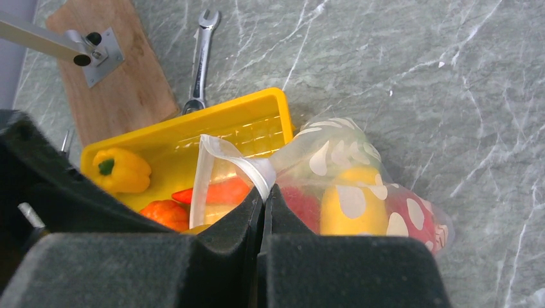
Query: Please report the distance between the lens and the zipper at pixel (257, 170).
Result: 5.8 inches.
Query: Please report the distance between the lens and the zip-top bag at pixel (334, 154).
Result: 10.4 inches.
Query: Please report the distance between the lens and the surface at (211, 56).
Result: 19.8 inches.
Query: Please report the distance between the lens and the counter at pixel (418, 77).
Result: 15.0 inches.
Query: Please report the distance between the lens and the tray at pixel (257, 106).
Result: 15.8 inches.
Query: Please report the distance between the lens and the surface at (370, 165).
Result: 11.1 inches.
